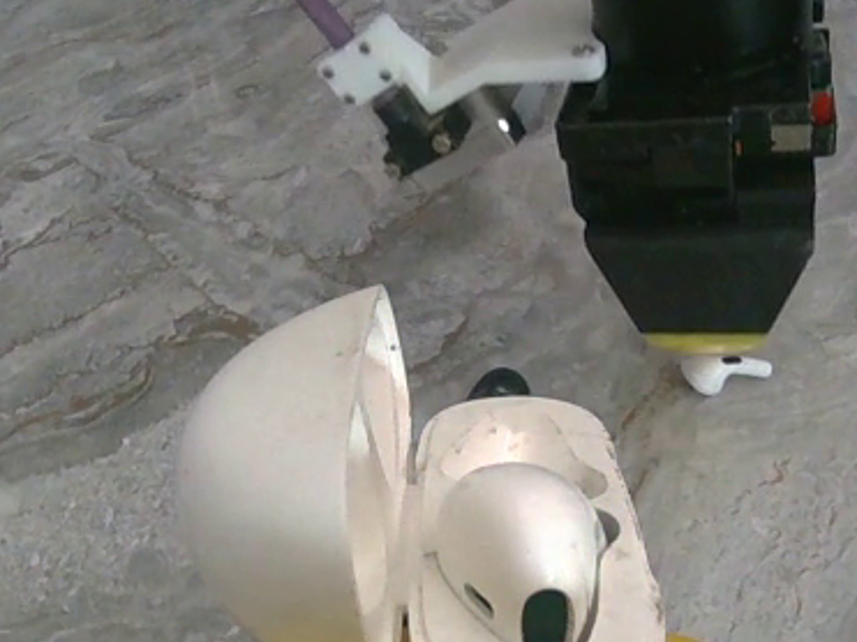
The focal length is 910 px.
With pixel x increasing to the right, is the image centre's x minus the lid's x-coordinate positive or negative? positive
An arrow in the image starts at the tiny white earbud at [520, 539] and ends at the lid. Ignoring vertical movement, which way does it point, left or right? left
